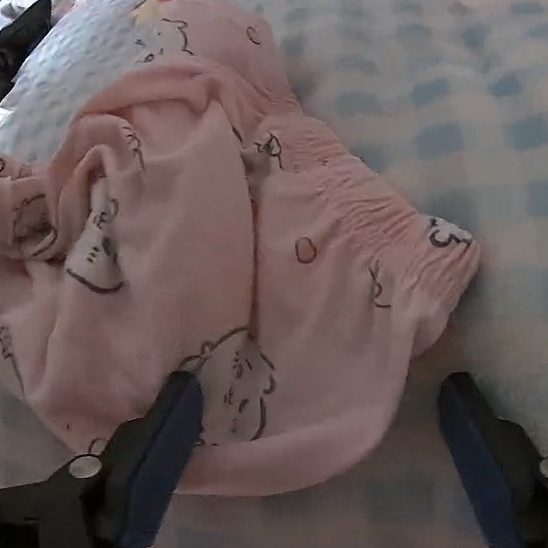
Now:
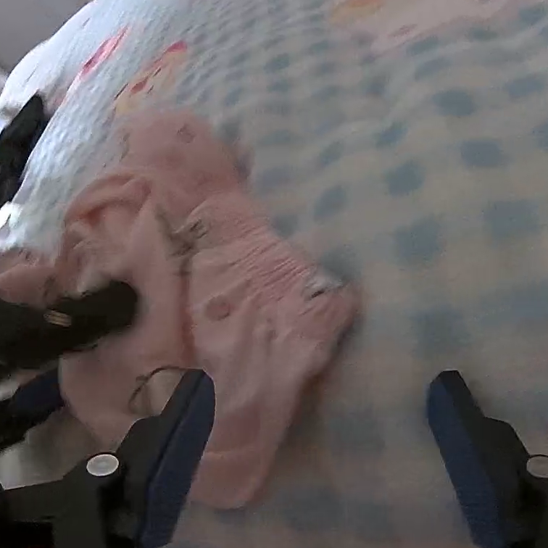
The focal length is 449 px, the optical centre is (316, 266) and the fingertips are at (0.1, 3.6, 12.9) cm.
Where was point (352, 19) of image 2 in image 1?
out of view
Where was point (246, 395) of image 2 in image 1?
[338, 357]
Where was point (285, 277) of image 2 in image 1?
[390, 220]
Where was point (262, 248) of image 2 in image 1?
[353, 181]
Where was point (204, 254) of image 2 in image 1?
[275, 179]
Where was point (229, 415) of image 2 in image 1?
[312, 380]
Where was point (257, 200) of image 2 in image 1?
[335, 126]
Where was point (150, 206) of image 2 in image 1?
[220, 110]
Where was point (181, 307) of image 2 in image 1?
[253, 241]
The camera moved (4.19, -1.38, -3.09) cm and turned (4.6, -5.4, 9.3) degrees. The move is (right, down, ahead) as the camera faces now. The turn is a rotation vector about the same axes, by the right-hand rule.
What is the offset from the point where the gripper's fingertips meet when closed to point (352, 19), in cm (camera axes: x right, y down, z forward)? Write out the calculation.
Match in image 1: out of view, so can't triangulate
Estimated depth ≈ 25.4 cm
Right of the camera ≈ 2.3 cm
Down from the camera ≈ -15.7 cm
From the fingertips = (right, down, depth) − fingertips = (2.3, -15.7, 25.4) − (0.1, 3.6, 12.9) = (2.2, -19.3, 12.5) cm
Would closing now pinch that exact spot? no
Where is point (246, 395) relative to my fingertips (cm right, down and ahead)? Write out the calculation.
Match in image 1: (338, 357)
Lens distortion: small
Corrected for the turn = (338, 357) rotated by (-4.6, 5.4, -9.3) degrees = (399, 388)
Parallax in x = 399 − 246 = 153 px
Pixels from centre = 399 − 316 = 83 px
Depth = (focal length × move right − pixels from centre × move ahead) / parallax = (449 × 4.19 − 83 × (-3.09)) / 153 = (1881.31 − (-256.47)) / 153 = 2137.78 / 153 = 14.0 cm
Right of the camera ≈ -2.3 cm
Down from the camera ≈ 4.2 cm
From the fingertips = (right, down, depth) − fingertips = (-2.3, 4.2, 14.0) − (0.1, 3.6, 12.9) = (-2.4, 0.6, 1.1) cm
Would closing now pinch that exact spot? maybe
